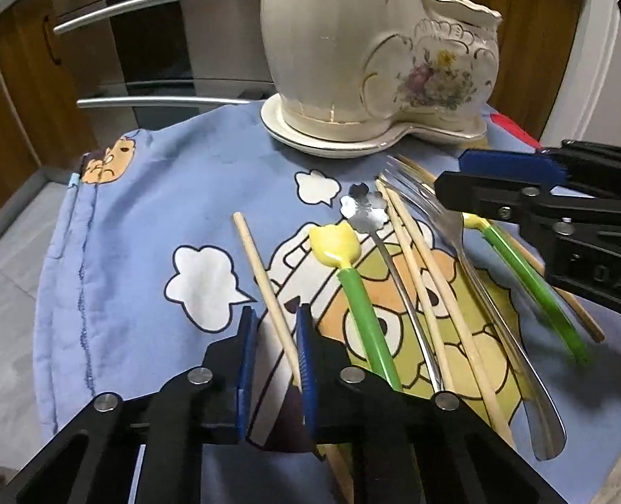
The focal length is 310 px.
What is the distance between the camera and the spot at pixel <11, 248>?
Depth: 0.726 metres.

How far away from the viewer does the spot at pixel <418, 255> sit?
0.159 metres.

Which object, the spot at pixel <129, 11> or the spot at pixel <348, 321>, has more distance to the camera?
Probably the spot at pixel <129, 11>.

